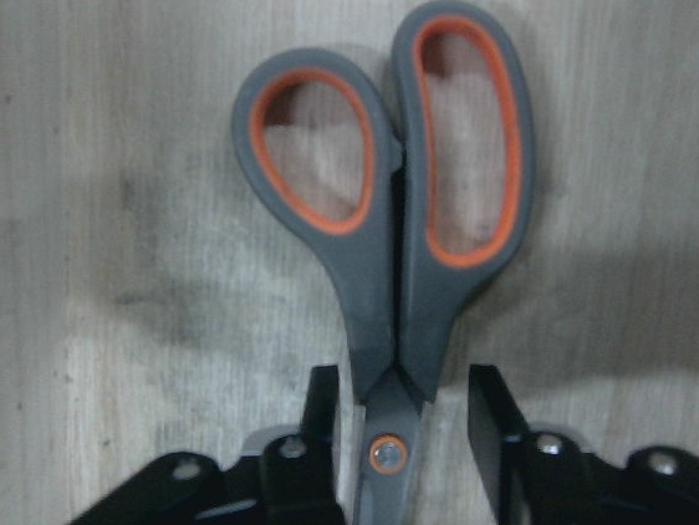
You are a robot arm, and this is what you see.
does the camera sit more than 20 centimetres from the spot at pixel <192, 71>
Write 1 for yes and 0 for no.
0
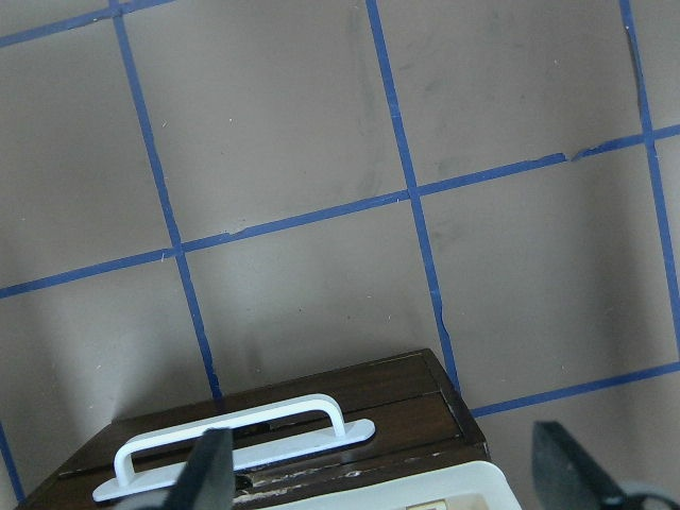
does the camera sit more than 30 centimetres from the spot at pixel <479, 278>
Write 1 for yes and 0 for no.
1
